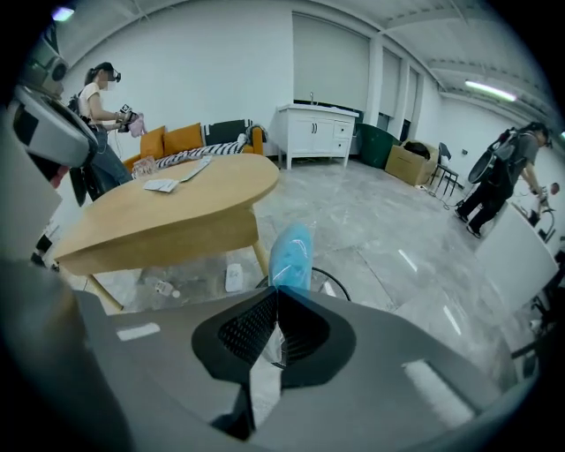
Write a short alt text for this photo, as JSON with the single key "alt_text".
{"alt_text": "Fisheye view past a gripper into a bright room with a wooden table, an orange sofa, a white cabinet and people wearing gear."}
What's the 3D distance the surface at x=201, y=174 to the point at x=290, y=251?
Around 39.4 centimeters, point to point.
So how far away from us is the point at x=290, y=251 in this picture?
I'd estimate 12.7 centimeters.
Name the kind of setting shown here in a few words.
A bright indoor room
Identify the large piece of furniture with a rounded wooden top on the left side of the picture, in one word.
Table
